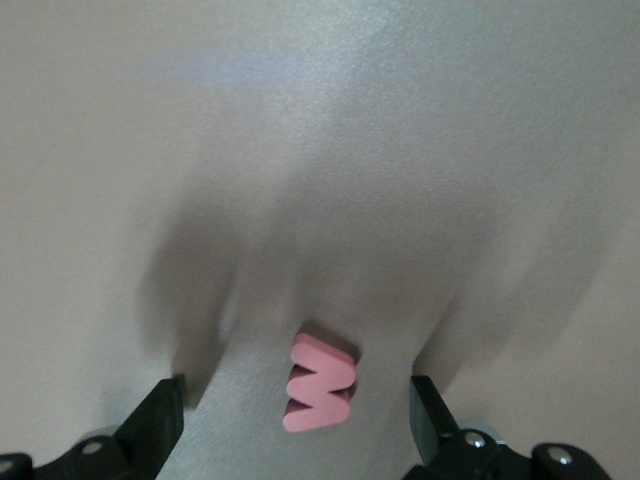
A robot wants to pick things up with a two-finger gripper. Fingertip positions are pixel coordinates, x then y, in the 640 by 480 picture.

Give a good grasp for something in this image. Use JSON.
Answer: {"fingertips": [[259, 374], [382, 388]]}

